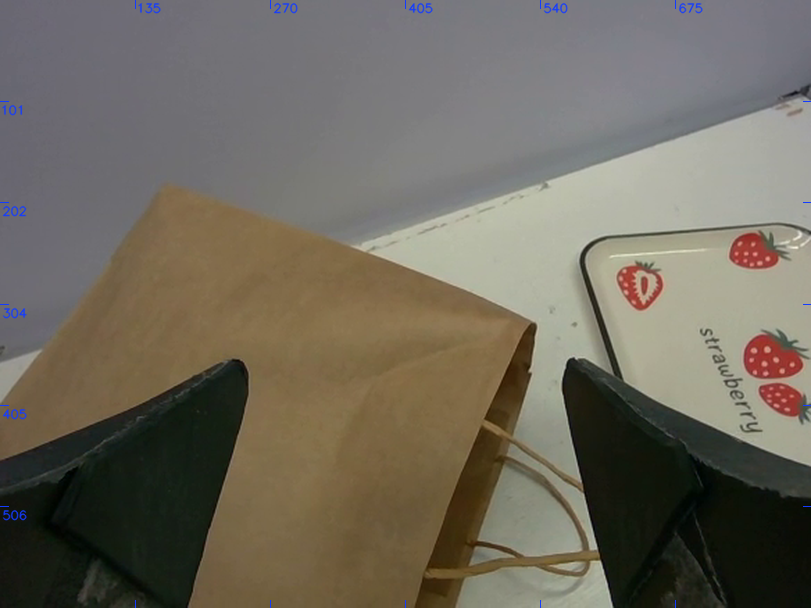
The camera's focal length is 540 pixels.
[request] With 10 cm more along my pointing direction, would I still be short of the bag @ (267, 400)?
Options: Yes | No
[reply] No
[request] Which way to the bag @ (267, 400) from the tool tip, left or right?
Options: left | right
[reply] left
